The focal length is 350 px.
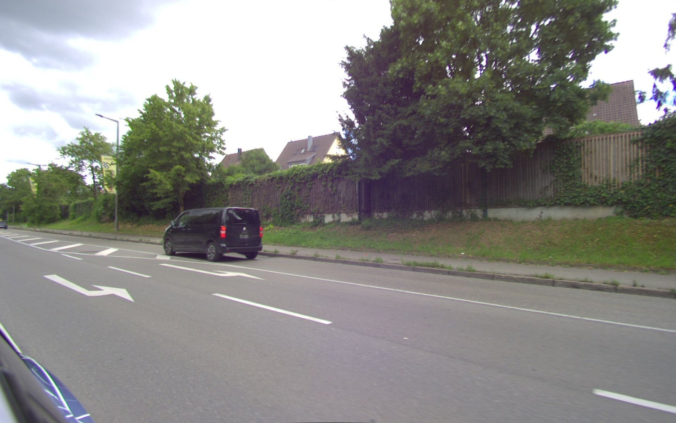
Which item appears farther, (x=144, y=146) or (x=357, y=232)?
(x=144, y=146)

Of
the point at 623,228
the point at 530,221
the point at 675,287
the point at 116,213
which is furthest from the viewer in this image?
the point at 116,213

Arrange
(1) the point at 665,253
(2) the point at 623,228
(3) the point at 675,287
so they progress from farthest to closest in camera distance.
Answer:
(2) the point at 623,228 > (1) the point at 665,253 > (3) the point at 675,287

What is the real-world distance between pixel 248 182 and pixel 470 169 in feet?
48.1

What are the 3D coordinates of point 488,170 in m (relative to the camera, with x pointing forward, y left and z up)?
(12.19, -5.41, 1.35)

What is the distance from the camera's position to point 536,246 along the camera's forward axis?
1179 centimetres

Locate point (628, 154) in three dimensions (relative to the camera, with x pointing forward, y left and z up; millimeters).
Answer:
(12027, -10131, 1849)

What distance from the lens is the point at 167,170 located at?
28.4 meters

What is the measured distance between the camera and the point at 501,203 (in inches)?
574

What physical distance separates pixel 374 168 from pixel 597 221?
852 centimetres

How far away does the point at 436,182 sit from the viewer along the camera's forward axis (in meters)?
16.5

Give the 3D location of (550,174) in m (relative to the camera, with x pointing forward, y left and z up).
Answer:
(13.53, -8.40, 1.35)

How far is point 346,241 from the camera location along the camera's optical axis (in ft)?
53.6

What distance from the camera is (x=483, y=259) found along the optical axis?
455 inches

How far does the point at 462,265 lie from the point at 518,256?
2.05 meters

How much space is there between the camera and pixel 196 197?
30.8 meters

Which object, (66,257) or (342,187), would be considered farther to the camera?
(342,187)

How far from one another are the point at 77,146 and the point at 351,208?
43647 millimetres

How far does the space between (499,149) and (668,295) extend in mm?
6436

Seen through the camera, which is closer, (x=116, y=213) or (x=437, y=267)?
(x=437, y=267)

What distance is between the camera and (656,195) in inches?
451

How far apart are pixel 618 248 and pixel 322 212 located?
13.0m

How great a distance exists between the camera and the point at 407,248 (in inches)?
536
